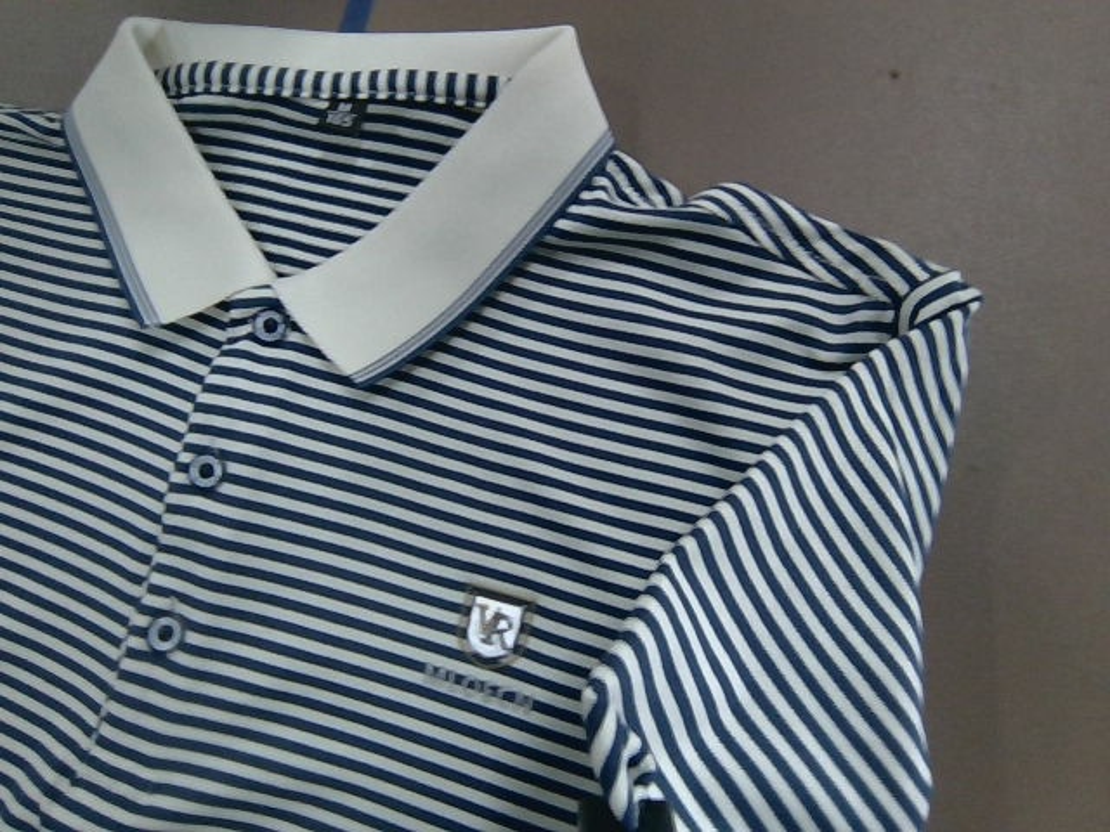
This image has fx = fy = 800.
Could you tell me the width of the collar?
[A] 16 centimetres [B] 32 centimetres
A

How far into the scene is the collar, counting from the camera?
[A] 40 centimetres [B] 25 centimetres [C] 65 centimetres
B

